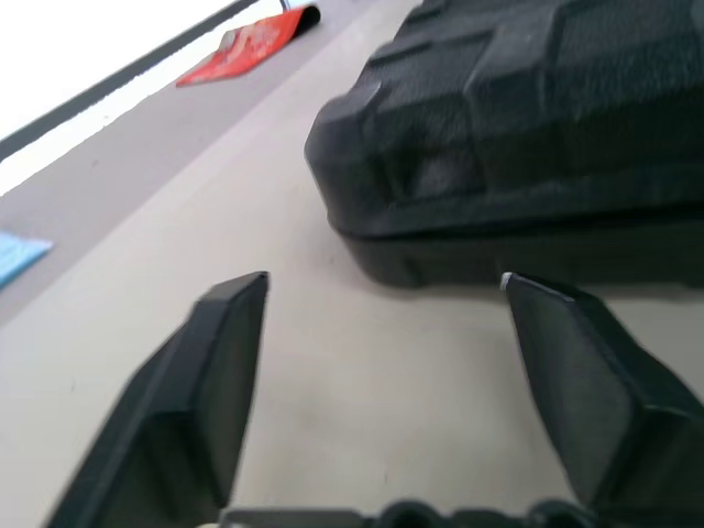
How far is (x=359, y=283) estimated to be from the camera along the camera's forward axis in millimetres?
157

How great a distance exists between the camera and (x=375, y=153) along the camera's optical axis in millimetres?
122

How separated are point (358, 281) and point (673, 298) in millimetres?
94

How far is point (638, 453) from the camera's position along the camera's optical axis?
2.54 inches

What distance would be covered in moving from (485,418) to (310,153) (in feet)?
0.298

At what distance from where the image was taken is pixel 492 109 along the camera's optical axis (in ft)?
0.343

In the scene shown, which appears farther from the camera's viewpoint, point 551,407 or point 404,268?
point 404,268

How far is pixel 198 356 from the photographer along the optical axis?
0.220 ft

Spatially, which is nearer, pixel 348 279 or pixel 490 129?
pixel 490 129

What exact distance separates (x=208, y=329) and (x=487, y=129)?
8.0cm

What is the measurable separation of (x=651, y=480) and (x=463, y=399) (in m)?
0.045

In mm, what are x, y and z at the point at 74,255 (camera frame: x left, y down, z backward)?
(187, -8, -287)

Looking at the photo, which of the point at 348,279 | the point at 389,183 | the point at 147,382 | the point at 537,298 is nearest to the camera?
the point at 147,382

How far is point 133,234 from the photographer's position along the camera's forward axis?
0.901ft

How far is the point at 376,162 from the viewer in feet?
0.407

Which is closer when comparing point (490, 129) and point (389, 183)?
point (490, 129)

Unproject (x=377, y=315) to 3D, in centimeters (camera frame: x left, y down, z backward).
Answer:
(-0.8, 1.5, -14.1)

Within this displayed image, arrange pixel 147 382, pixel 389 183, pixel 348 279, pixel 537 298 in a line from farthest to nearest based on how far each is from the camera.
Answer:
pixel 348 279
pixel 389 183
pixel 537 298
pixel 147 382

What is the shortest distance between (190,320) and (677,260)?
0.111m

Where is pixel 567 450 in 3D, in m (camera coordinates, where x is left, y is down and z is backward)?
(-0.037, 0.032, -0.075)

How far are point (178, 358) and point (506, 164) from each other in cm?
8.8

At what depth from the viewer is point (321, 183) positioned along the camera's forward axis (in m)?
0.138

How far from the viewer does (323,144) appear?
0.130m
